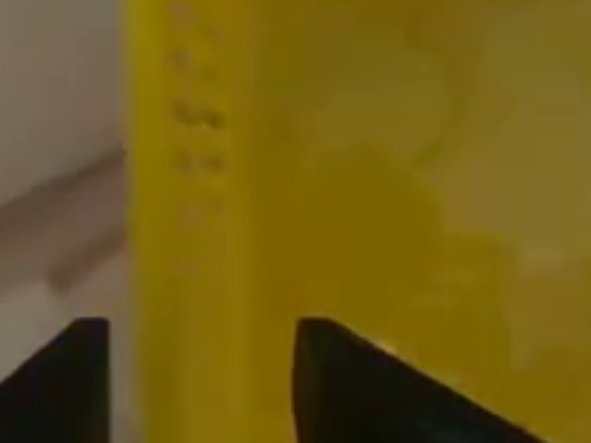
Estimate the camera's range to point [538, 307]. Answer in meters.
The camera is 0.173 meters from point [538, 307].
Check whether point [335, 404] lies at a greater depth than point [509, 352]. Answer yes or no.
no
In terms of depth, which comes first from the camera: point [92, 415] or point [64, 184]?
Should be point [92, 415].
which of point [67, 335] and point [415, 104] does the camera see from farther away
Point [415, 104], I'd say.
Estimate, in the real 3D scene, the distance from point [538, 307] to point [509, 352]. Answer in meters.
That's roughly 0.009 meters.
